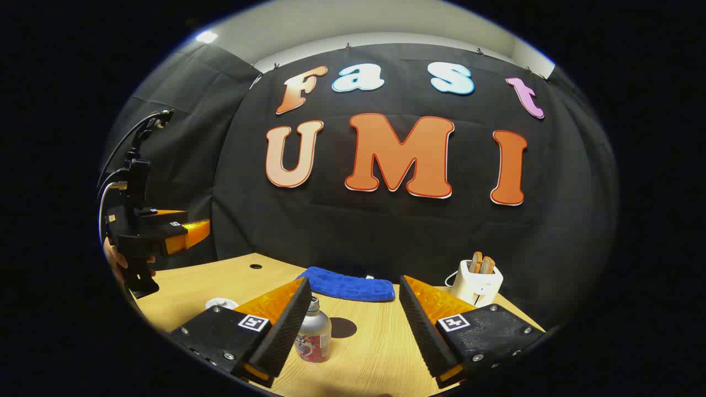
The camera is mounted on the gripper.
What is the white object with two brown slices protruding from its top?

It appears to be a toaster holding slices of bread.

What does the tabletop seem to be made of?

The tabletop seems to be made of light-coloured wood or a wood-effect laminate.

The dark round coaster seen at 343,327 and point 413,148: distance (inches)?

About 23.7 in

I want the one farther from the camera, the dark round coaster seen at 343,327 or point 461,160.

Point 461,160

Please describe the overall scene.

A gripper with black and orange fingers is positioned over a light wooden table that holds a metallic bottle, a blue cloth and a white appliance. Behind the table hangs a black curtain with large colourful letters spelling "Fast UMI". Another gripper with orange fingertips is visible at the left side.

